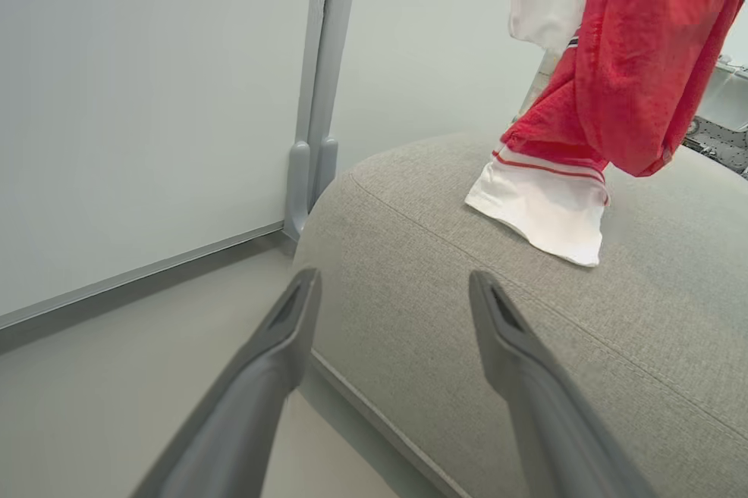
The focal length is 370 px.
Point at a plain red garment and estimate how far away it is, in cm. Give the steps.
Pixel: (611, 114)
Endpoints: (567, 49), (697, 105)
Apparent span = sqrt((697 - 567)^2 + (105 - 49)^2) = 142 px
Real span: about 10.7 cm
Depth = focal length * real span / apparent span = 370 * 10.7 / 142 = 27.9 cm
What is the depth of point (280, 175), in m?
0.647
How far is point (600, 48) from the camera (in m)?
0.267
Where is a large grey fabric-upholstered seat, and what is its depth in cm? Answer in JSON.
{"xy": [689, 332], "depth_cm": 27.0}
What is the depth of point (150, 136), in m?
0.446
